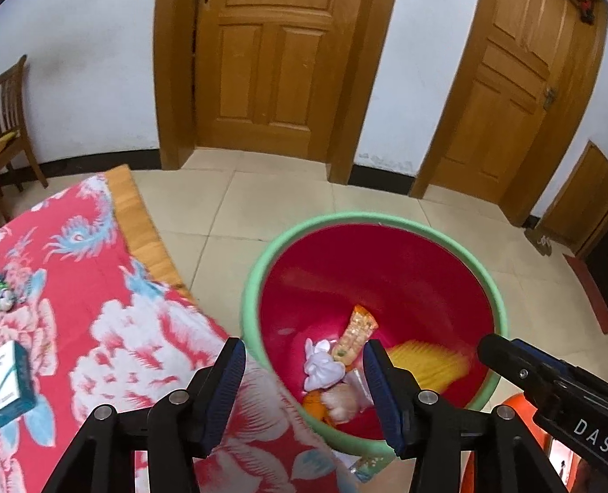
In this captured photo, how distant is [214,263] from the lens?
35.83 inches

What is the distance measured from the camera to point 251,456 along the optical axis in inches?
4.41

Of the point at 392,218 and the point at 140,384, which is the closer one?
the point at 140,384

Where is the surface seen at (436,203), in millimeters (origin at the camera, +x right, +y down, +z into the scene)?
(757, -258, 1422)

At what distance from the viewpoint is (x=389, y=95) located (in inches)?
40.87

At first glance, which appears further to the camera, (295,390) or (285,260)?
(295,390)

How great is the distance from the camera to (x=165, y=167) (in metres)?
1.277

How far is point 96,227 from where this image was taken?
0.214 m

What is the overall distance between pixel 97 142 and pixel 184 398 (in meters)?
1.672

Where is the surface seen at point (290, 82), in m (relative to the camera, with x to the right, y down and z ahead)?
(-0.069, -0.842, 1.213)

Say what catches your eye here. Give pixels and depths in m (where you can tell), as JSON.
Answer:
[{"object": "small crumpled wrapper", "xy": [1, 294]}, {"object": "orange snack wrapper", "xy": [357, 332], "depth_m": 0.417}, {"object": "white crumpled tissue", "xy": [322, 365], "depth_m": 0.392}, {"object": "red floral tablecloth", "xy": [92, 303], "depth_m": 0.158}]

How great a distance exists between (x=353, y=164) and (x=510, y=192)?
47.90 inches

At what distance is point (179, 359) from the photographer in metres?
0.145

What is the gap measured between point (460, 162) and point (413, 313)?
147.9cm

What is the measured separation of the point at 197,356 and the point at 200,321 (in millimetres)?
25

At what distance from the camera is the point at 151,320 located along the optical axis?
6.26 inches

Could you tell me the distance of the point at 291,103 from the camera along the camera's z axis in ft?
4.250

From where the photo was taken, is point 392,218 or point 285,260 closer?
point 285,260
